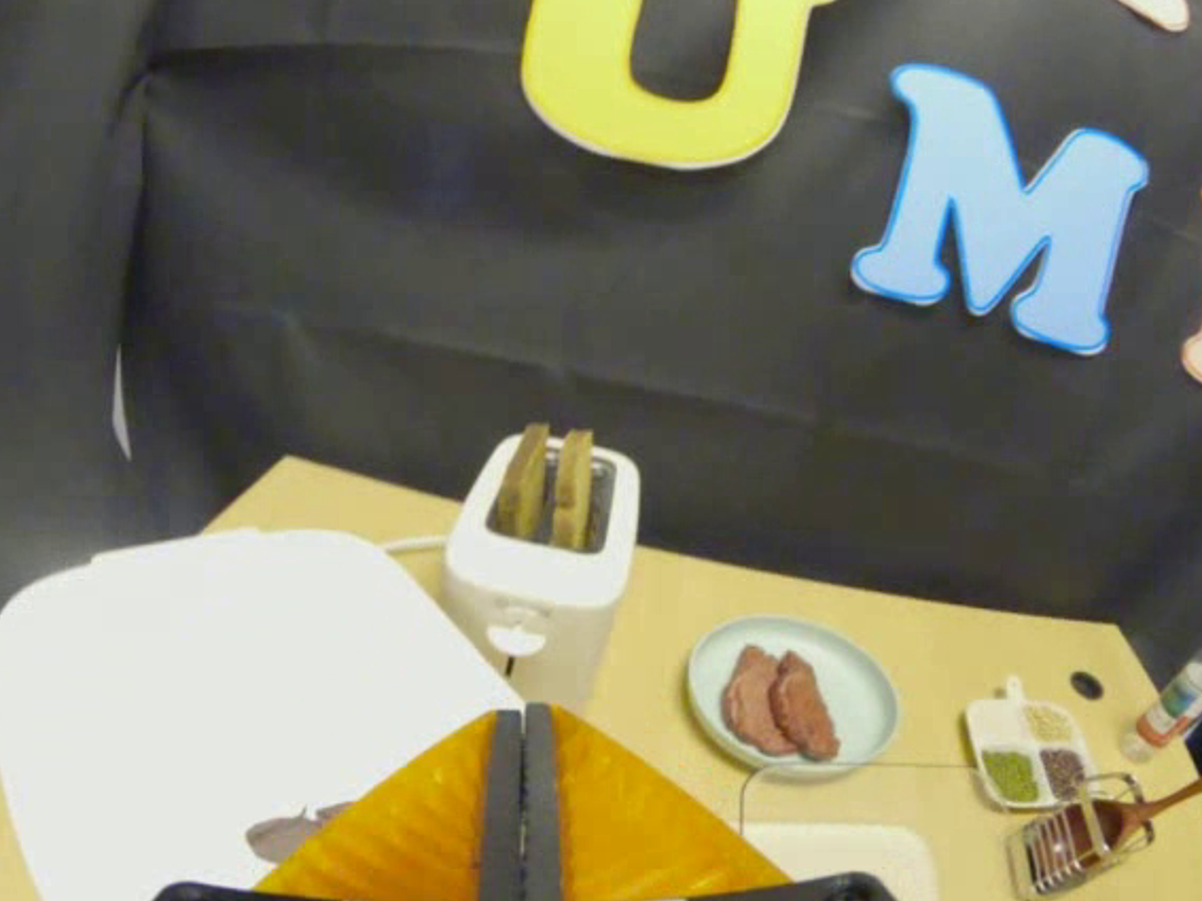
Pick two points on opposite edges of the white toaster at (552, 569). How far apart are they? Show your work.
True span: about 13.7 cm
Edges: (448, 536), (622, 592)
Apparent span = sqrt((622 - 448)^2 + (592 - 536)^2) = 183 px
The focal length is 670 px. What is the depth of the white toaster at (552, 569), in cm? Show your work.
Distance from the camera = focal length * true span / apparent span = 670 * 13.7 / 183 = 50.2 cm
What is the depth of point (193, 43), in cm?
71.0
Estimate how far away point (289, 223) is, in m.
0.792
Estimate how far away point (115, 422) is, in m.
0.908
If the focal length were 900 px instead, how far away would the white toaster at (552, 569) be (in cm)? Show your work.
Distance from the camera = focal length * true span / apparent span = 900 * 13.7 / 183 = 67.4 cm
